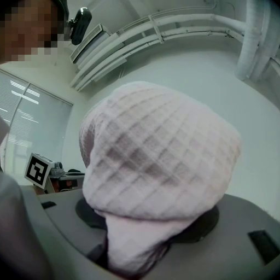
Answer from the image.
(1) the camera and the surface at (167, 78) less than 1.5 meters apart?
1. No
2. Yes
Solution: 2.
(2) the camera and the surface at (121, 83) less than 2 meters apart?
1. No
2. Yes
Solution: 2.
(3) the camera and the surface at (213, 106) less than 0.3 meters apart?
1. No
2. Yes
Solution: 1.
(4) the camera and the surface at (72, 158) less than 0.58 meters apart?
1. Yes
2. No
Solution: 2.
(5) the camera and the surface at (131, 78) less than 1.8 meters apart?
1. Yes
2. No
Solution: 1.
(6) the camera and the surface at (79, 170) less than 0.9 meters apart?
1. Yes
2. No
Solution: 2.
